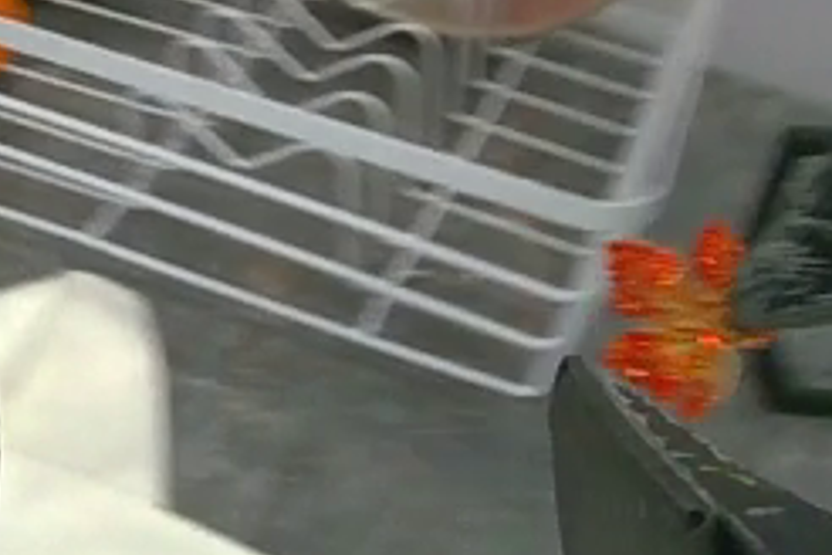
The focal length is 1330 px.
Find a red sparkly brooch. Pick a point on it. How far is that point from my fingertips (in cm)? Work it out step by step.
Where the fingertips would meet: pixel (275, 405), depth ≈ 14.9 cm
Red sparkly brooch: pixel (681, 353), depth ≈ 29.7 cm
Ahead = object depth - fingertip depth = 29.7 - 14.9 = 14.8 cm
Right of the fingertips ≈ 8.9 cm
Down from the fingertips ≈ 0.7 cm
Total distance = √(ahead² + right² + down²) = √(14.8² + 8.9² + 0.7²) = 17.3 cm
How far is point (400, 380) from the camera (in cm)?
47.6
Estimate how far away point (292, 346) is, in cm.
48.5
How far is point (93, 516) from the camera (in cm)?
40.6
